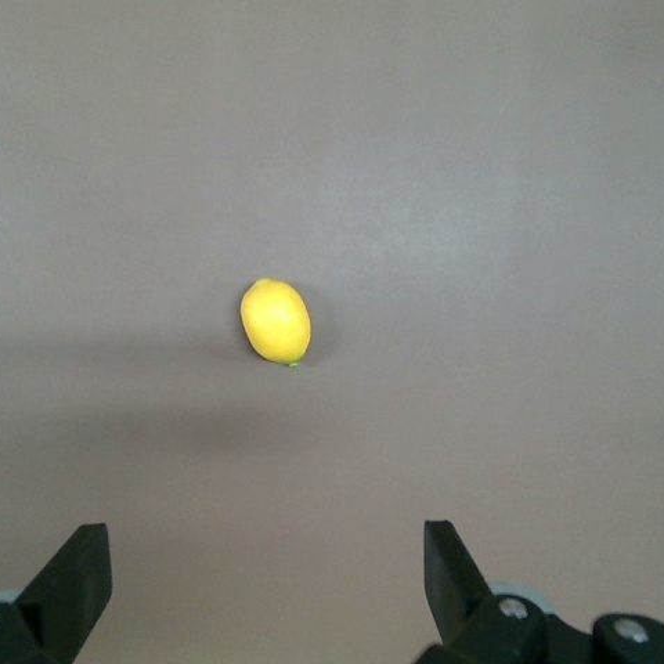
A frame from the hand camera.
How far to go forward till I'm level with the lemon located at column 277, row 324, in mm? Just the number.
343
Is the closest approach of the TCP's axis to the lemon located at column 277, row 324 within 20 mm? Return a boolean.
False
